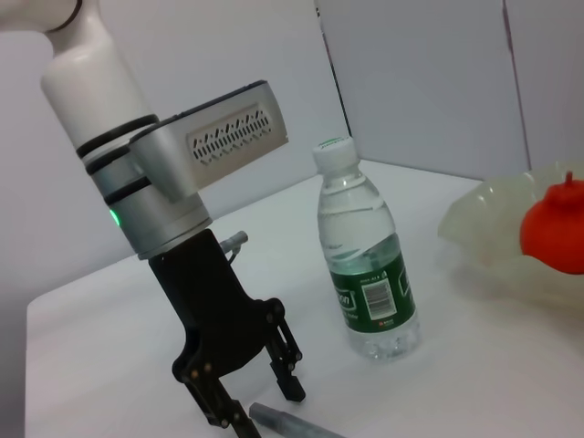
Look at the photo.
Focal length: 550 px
depth of the point at (311,177) = 99.6 cm
closer to viewer the point at (497,317) vs the point at (145,246) = the point at (145,246)
estimated depth of the point at (220,56) = 88.6 cm
the point at (249,157) z-depth = 33.9 cm
the point at (526,111) camera range = 62.3 cm
